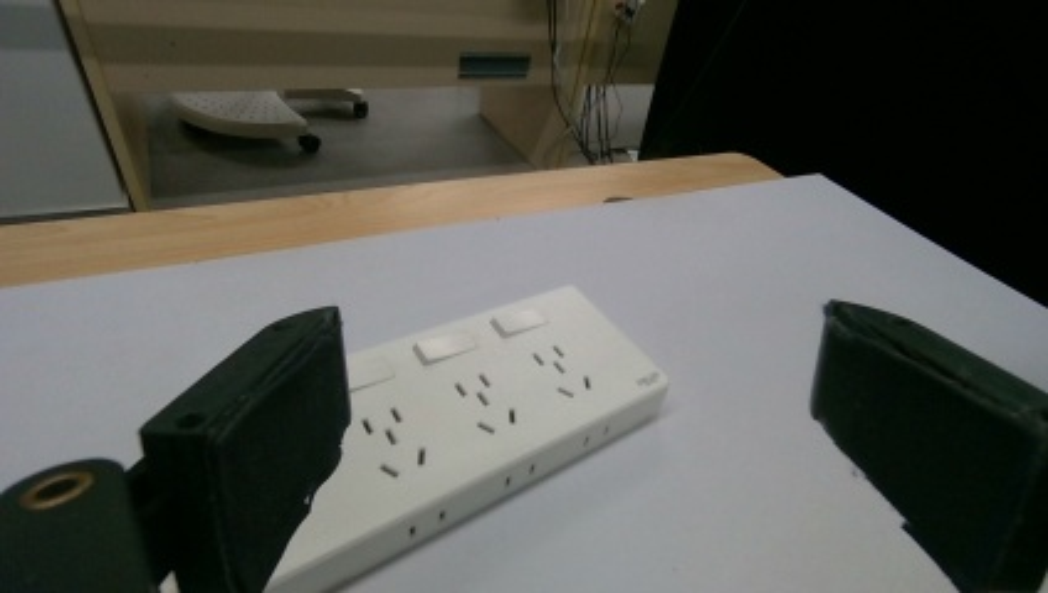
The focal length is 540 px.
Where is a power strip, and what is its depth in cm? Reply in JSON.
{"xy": [495, 421], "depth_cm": 23.5}
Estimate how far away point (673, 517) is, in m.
0.242
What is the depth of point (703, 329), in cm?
34.7
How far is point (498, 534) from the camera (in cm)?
22.2
